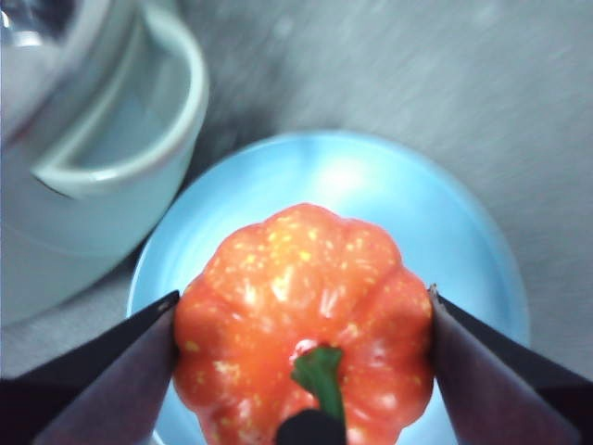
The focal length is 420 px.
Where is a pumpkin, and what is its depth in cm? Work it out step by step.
Location: (305, 320)
Edges: (175, 324), (429, 324)
Size in the image = 429 − 175 = 254 px
Physical size ≈ 6.8 cm
Depth = focal length × physical size ÷ size in the image = 420 × 6.8 ÷ 254 = 11.2 cm
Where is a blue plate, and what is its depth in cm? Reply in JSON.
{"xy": [389, 195], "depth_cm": 25.2}
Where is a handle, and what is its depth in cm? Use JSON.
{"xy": [121, 130], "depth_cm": 15.3}
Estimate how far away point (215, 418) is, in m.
0.103
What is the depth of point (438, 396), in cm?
22.7
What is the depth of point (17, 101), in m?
0.120
